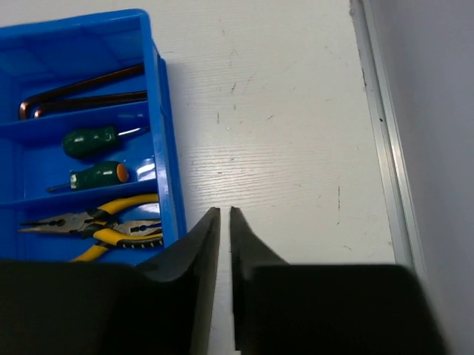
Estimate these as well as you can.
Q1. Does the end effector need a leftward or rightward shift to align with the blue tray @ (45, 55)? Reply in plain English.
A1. I'd say left.

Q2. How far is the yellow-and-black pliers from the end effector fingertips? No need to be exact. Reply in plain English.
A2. Roughly 20 centimetres.

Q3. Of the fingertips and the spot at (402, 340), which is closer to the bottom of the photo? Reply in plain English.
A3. The spot at (402, 340) is closer to the bottom edge than the fingertips.

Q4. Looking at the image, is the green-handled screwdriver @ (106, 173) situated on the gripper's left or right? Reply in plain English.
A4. left

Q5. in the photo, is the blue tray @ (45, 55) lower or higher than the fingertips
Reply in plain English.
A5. In the photo, the blue tray @ (45, 55) appears higher than the fingertips.

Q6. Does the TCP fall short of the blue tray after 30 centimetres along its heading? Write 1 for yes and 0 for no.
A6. 0

